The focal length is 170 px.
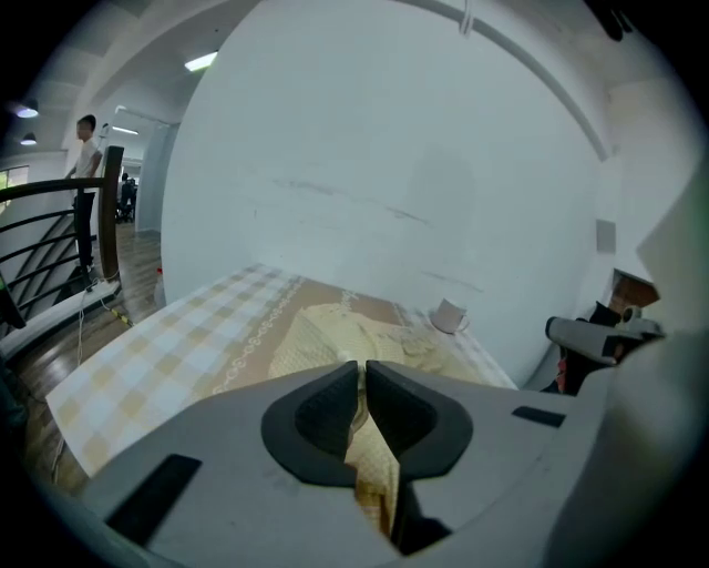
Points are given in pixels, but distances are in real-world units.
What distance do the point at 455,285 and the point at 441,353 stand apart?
292mm

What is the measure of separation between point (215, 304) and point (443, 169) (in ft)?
2.311

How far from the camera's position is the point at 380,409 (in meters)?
0.090

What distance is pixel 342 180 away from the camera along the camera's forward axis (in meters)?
0.449

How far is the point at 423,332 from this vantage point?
444mm

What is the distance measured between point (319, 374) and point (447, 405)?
6.9 centimetres

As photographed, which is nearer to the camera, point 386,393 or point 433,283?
point 386,393

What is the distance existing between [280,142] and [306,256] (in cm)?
38.0

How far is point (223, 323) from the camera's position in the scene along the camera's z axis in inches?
9.76

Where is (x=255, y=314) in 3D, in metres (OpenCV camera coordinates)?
(-0.205, 0.065, 0.302)

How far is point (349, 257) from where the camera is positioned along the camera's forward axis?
1.722 feet

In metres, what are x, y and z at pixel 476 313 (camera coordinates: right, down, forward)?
(0.492, 0.128, 0.597)

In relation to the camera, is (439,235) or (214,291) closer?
(214,291)

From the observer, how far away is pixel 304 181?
0.448m

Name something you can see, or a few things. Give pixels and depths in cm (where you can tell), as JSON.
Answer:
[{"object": "mug", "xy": [448, 317], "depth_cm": 45.9}, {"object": "pants", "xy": [331, 332]}]

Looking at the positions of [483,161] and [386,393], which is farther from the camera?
[483,161]

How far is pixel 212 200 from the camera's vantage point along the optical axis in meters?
0.452

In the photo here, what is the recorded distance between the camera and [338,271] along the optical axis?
1.767 feet
